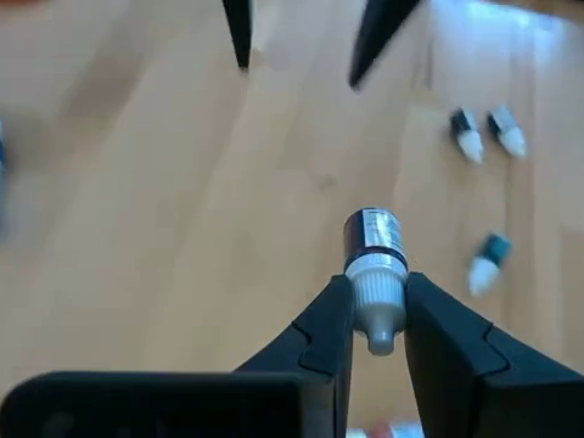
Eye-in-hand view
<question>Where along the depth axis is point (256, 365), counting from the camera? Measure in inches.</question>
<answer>2.4 in.</answer>
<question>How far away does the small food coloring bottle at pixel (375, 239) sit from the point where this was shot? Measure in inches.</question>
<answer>4.3 in.</answer>
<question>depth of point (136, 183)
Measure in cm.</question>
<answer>31.3 cm.</answer>
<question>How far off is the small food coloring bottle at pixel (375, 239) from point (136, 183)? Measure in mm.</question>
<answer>250 mm.</answer>
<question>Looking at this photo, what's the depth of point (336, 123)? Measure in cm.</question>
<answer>34.2 cm.</answer>
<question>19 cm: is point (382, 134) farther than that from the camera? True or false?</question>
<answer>True.</answer>
